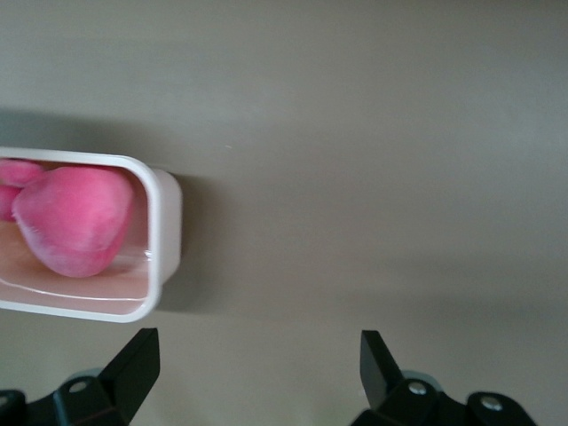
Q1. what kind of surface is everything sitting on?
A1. Plain, smooth greyish-beige surface

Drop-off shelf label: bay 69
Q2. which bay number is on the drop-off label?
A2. The drop-off label says bay 69.

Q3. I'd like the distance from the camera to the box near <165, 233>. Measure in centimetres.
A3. 50.0 centimetres

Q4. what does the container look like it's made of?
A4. Glossy plastic

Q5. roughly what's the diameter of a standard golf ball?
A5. About 43 mm

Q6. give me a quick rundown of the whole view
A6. A white, round-cornered container is cut off by the left edge, with a soft pink object inside it. Two black gripper fingers come in from the bottom, and the rest of the surface is mostly empty.

